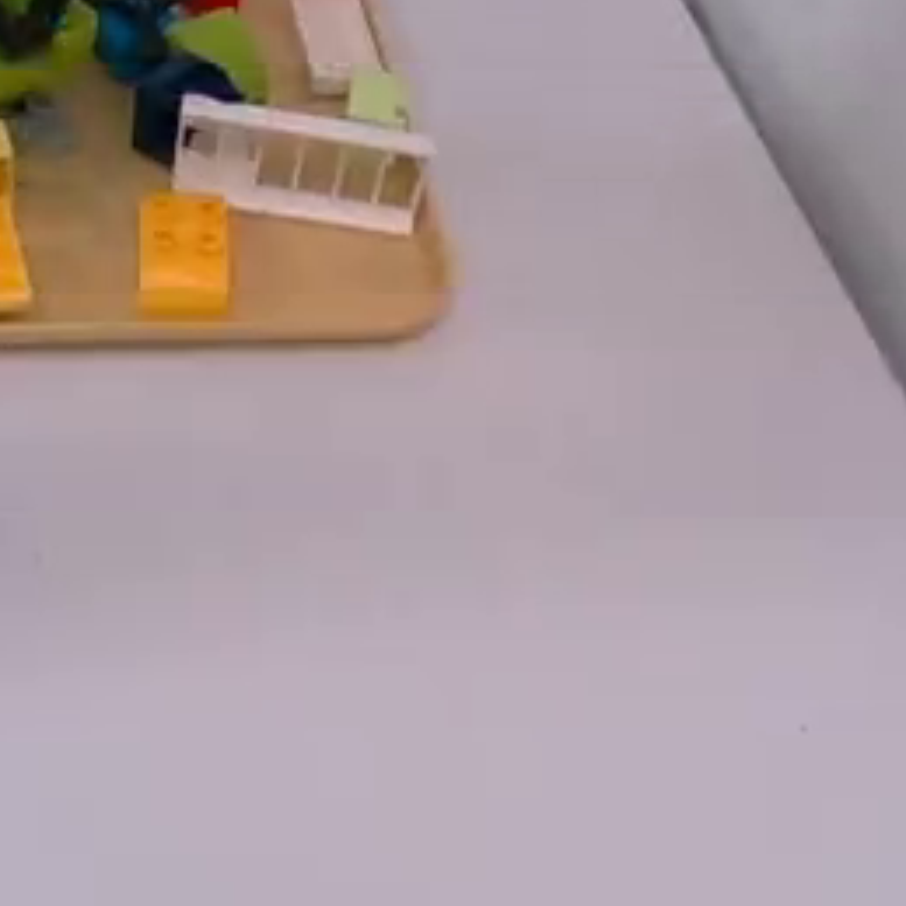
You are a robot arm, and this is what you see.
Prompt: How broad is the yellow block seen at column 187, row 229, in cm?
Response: Around 3.1 cm

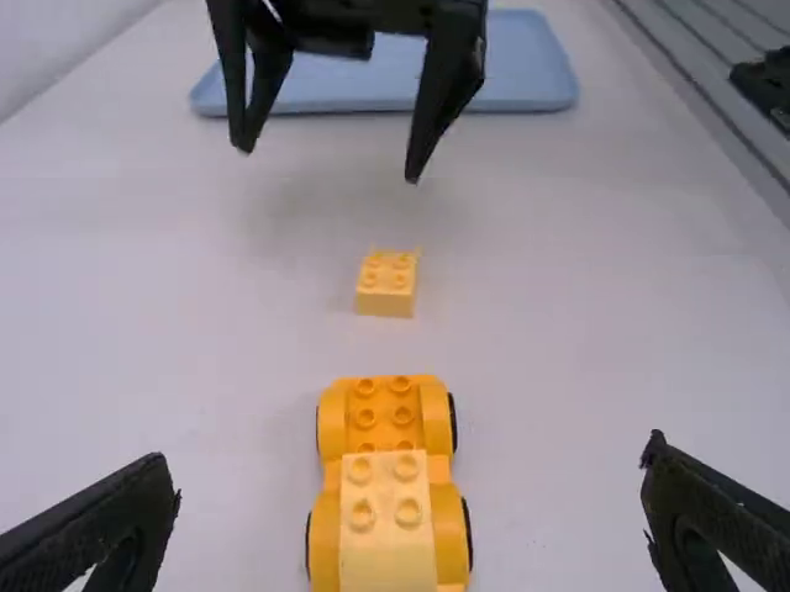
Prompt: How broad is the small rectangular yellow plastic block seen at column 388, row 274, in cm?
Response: Around 3.2 cm

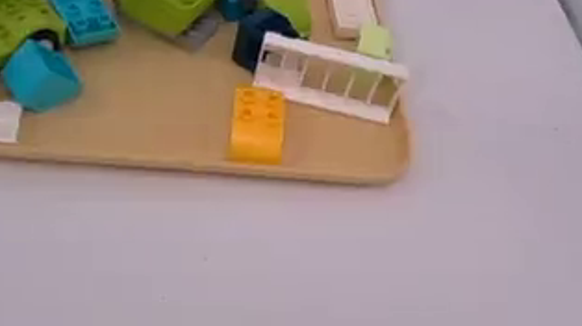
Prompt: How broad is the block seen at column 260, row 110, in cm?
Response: Around 3.3 cm

